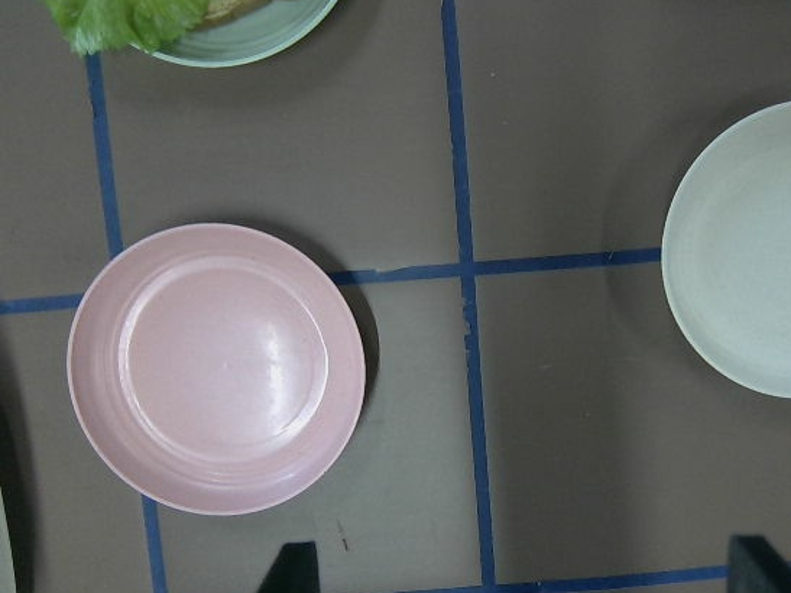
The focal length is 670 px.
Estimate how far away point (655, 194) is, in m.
0.472
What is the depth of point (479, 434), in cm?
49.3
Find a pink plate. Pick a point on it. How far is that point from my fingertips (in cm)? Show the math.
Where the fingertips would meet: at (518, 552), depth: about 16.0 cm
Pink plate: at (217, 373), depth: about 48.6 cm
Forward = object depth - fingertip depth = 48.6 - 16.0 = 32.6 cm
Right of the fingertips: about -19.5 cm
Down from the fingertips: about -1.1 cm
Total distance = sqrt(forward^2 + right^2 + down^2) = sqrt(32.6^2 + (-19.5)^2 + (-1.1)^2) = 38.0 cm
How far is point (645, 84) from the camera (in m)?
0.463
